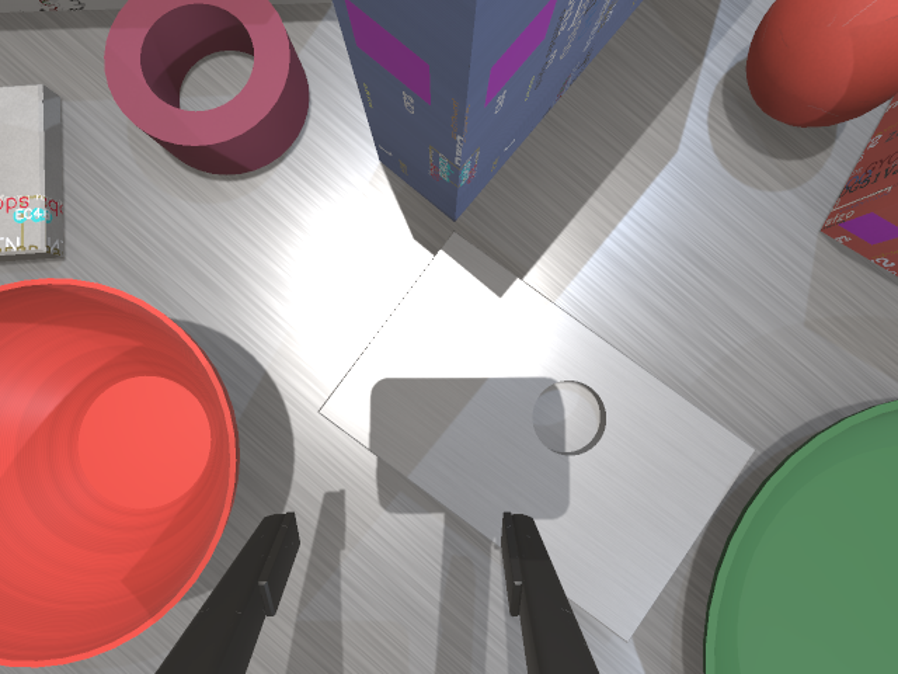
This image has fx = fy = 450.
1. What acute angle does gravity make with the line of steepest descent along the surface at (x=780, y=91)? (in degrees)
2 degrees
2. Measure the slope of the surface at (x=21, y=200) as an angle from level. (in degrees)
0 degrees
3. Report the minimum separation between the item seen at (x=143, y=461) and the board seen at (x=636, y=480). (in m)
0.022 meters
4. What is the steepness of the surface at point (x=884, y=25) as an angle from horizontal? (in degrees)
30 degrees
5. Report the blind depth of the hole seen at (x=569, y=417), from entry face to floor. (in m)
0.005 meters
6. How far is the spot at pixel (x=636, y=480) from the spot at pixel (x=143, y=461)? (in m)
0.146 meters
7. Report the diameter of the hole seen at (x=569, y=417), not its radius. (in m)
0.022 meters
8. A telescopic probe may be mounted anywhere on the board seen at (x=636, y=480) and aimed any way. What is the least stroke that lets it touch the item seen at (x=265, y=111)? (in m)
0.061 meters
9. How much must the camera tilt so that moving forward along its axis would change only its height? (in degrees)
4 degrees
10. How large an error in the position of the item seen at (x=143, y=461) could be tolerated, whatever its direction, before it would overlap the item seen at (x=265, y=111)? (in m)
0.046 meters
